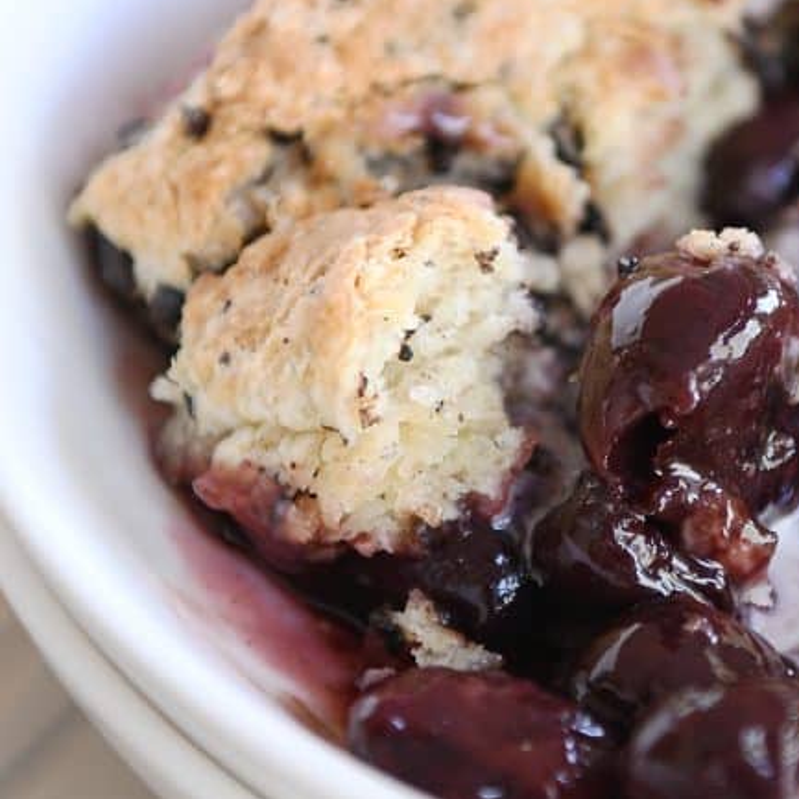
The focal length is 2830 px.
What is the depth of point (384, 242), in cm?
24.4
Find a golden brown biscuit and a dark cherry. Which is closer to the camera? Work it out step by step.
Golden brown biscuit: at (477, 32), depth ≈ 26.8 cm
Dark cherry: at (698, 399), depth ≈ 23.4 cm
Depths: 23.4 < 26.8
Closer: dark cherry
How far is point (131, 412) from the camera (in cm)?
26.1
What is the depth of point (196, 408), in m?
0.253
